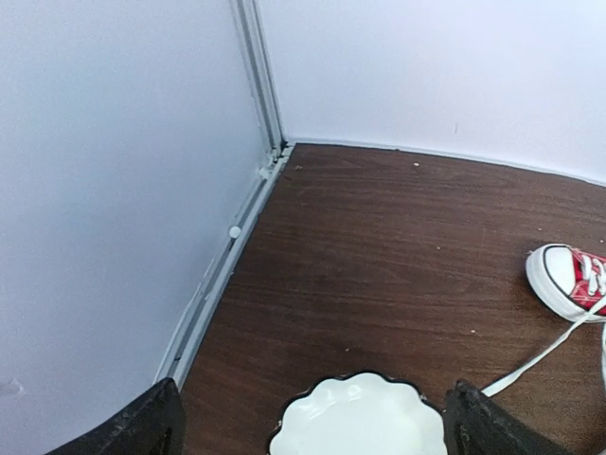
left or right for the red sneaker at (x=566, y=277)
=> Right.
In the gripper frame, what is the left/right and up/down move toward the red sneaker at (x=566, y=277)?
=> Right 26.5 cm, down 5.8 cm.
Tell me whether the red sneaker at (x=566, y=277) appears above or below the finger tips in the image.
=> Above.
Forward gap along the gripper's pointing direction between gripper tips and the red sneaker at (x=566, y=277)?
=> 15.7 cm.
